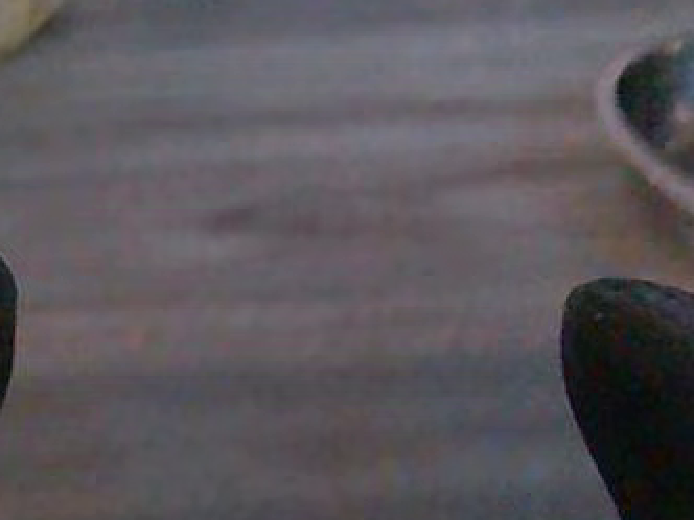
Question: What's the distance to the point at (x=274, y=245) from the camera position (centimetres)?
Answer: 21.0

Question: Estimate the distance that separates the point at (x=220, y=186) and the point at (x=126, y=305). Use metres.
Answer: 0.057

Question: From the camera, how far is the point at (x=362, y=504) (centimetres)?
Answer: 14.7

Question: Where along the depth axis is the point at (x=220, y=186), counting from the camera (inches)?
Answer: 9.1

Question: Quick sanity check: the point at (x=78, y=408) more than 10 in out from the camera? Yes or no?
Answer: No

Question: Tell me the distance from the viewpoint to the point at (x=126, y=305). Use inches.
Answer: 7.3

